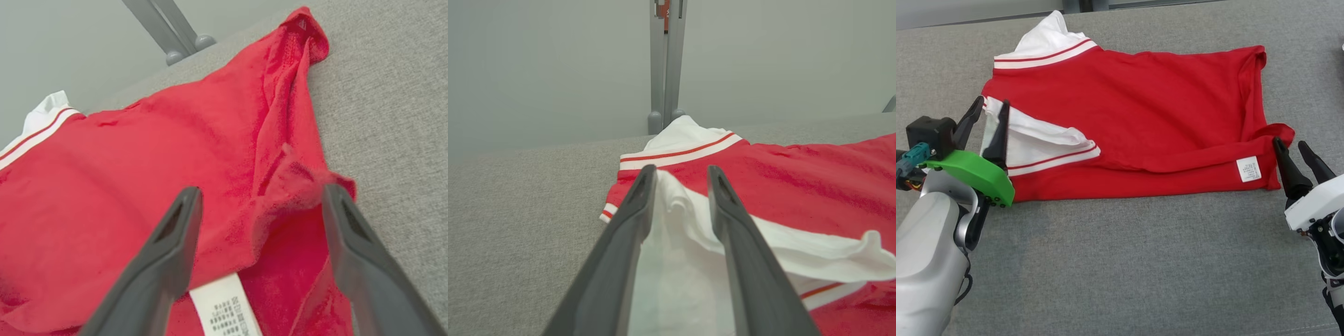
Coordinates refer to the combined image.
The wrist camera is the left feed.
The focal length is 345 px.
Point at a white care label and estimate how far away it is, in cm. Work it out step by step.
Location: (226, 318)
Edges: (202, 328), (253, 312)
Size in pixels = √((253 - 202)² + (328 - 312)²) = 53 px
Real size ≈ 2.3 cm
Distance from the camera = focal length × real size / size in pixels = 345 × 2.3 / 53 = 15.0 cm
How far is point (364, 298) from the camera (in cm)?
7.6
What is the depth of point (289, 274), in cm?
15.5
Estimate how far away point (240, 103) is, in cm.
23.2
